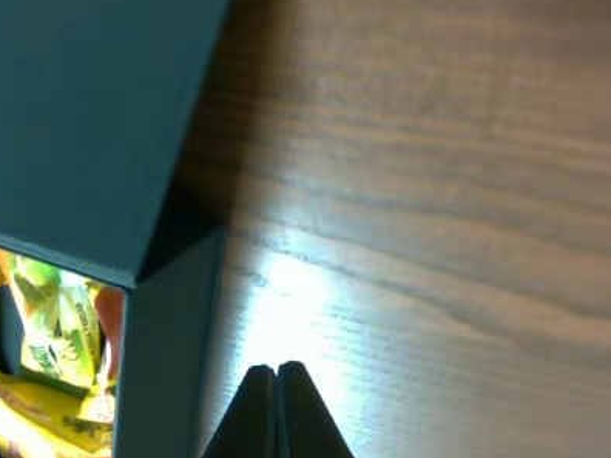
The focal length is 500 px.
Which of pixel (33, 431) or pixel (405, 134) is the shorter distance from the camera?
Pixel (405, 134)
Which of pixel (574, 62) or pixel (73, 256) is the shorter distance from the camera?
Pixel (73, 256)
Which of pixel (593, 454) or pixel (610, 5) is the shorter distance from the camera?
Pixel (610, 5)
